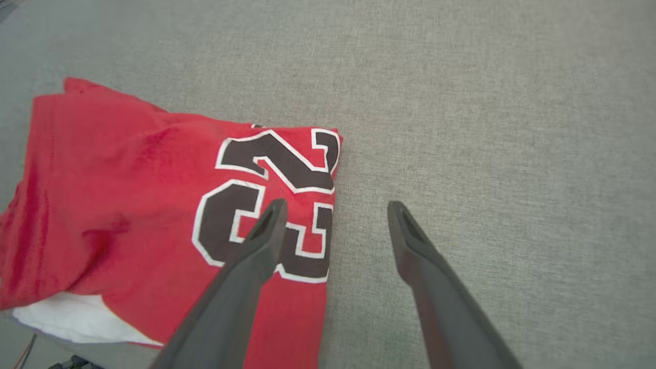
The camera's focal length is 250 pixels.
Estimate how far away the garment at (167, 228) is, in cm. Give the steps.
Real size ≈ 14.3 cm
Opposite edges: (150, 344), (185, 113)
Apparent size = sqrt((185 - 150)^2 + (344 - 113)^2) = 234 px
Distance from the camera = focal length * real size / apparent size = 250 * 14.3 / 234 = 15.3 cm
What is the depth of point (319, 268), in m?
0.136
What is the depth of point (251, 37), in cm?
22.4
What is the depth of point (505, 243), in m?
0.144
